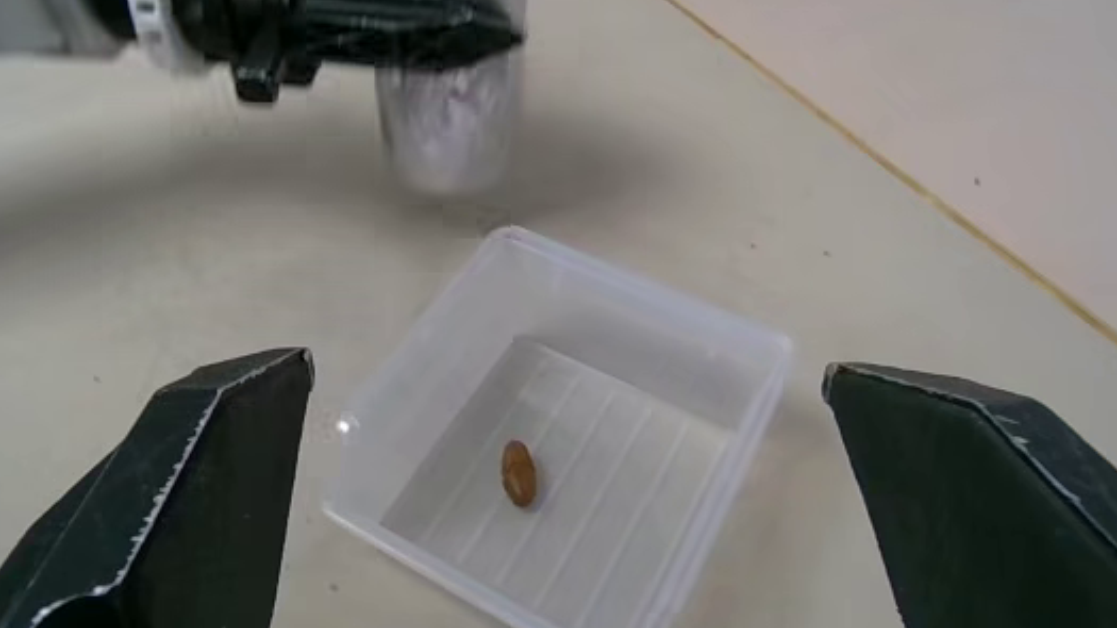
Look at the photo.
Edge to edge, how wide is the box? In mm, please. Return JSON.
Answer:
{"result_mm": 111}
